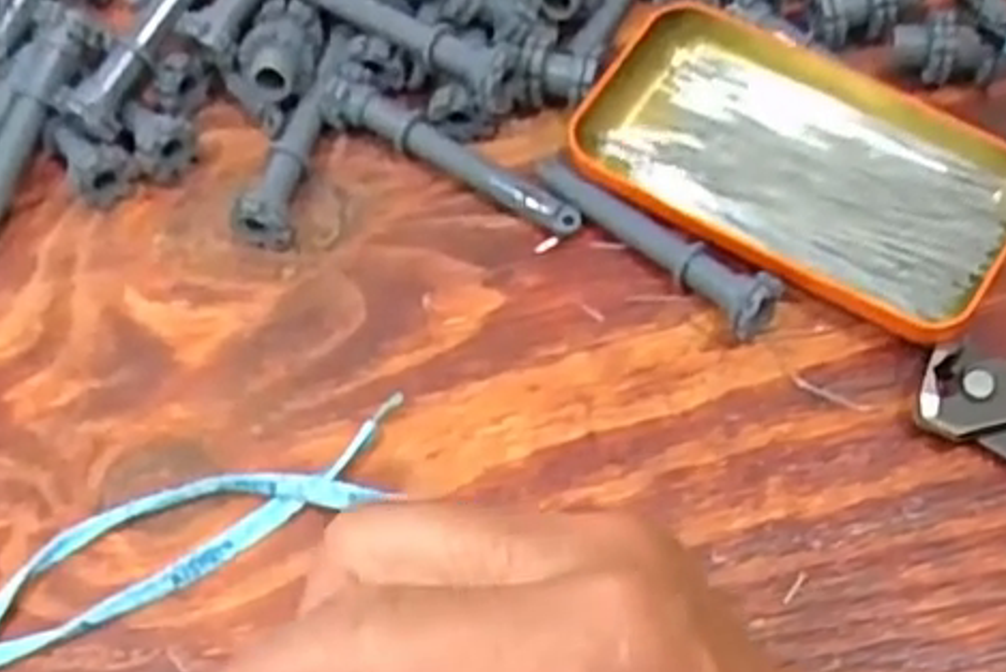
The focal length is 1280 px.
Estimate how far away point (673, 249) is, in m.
0.402
